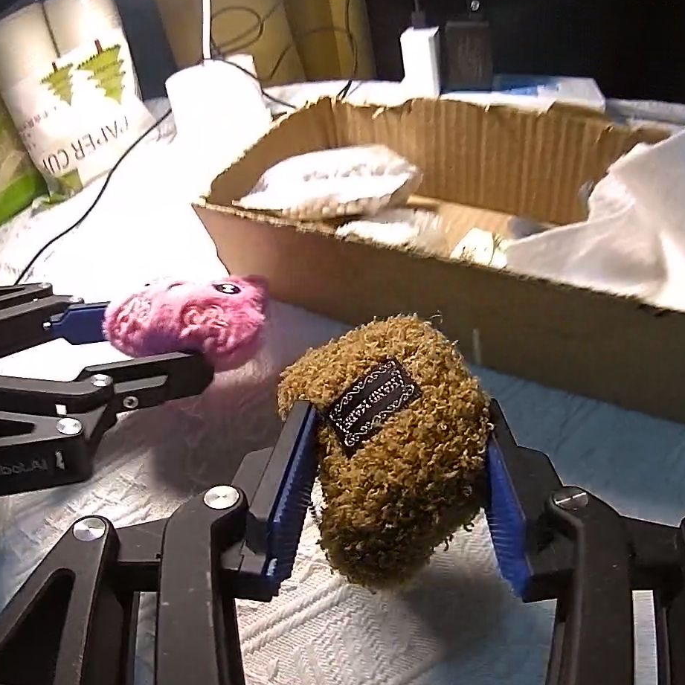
Prompt: Tap the pink toy seen at 216,319 on its side farthest from the brown curly plush toy seen at 402,440. Does it scoot right or left as the camera sees it?
a. left b. right
Response: b.

Prompt: Suppose a light puff of air blows the brown curly plush toy seen at 402,440 slightly toward the camera's left. Do the brown curly plush toy seen at 402,440 and the pink toy seen at 216,319 end up further apart or closer together?
a. closer together b. further apart
Response: a.

Prompt: Counting pixel rows from the top of the image, which of the pink toy seen at 216,319 or the brown curly plush toy seen at 402,440 has the lower row index?
a. the brown curly plush toy b. the pink toy
Response: b.

Prompt: Looking from the bottom of the picture upward, is the pink toy seen at 216,319 seen later than the brown curly plush toy seen at 402,440?
a. yes b. no
Response: a.

